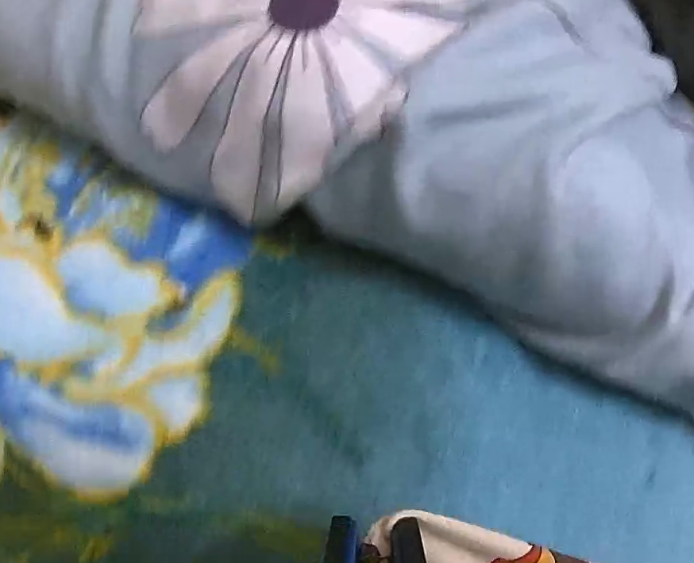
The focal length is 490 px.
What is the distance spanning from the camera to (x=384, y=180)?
0.512ft

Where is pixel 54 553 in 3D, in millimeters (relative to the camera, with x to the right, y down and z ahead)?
(-115, 96, 140)

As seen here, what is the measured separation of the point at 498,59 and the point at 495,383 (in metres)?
0.125

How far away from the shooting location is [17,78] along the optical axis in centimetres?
17.6

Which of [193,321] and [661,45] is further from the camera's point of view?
[661,45]

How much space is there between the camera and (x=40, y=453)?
0.155 meters

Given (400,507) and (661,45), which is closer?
(400,507)

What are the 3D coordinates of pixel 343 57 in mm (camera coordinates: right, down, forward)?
(-2, -78, 157)

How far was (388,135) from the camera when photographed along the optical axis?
0.493 feet

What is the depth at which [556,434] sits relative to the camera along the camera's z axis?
180mm

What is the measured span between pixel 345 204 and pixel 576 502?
14.9 cm

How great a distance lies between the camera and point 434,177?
0.152 m

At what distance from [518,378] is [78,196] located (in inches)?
8.25

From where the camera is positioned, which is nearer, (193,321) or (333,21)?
(333,21)

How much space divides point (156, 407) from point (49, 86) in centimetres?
14.8

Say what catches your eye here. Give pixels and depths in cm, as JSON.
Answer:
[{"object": "big white daisy", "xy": [359, 82], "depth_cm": 15.5}, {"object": "teal floral blanket", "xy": [121, 399], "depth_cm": 16.8}]

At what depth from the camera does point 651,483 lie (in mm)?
177

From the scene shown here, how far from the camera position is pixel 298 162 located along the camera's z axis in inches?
6.35
